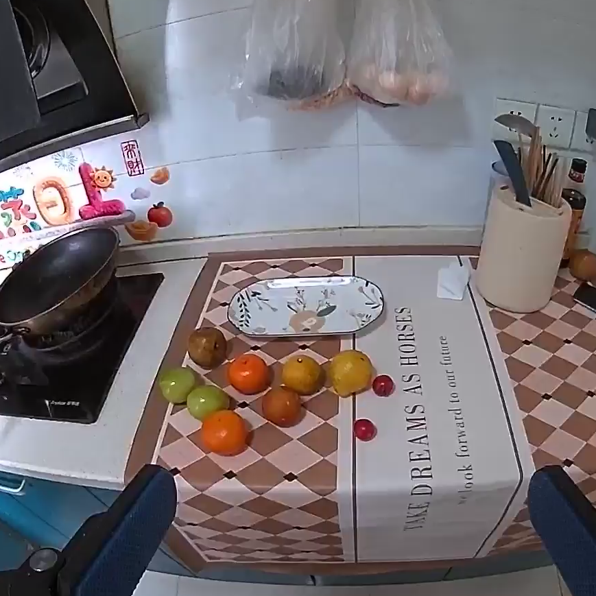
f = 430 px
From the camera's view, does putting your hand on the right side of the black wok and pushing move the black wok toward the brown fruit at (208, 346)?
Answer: no
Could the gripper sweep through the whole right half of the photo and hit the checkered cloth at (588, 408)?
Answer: yes
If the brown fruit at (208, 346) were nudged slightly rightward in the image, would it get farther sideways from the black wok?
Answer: yes
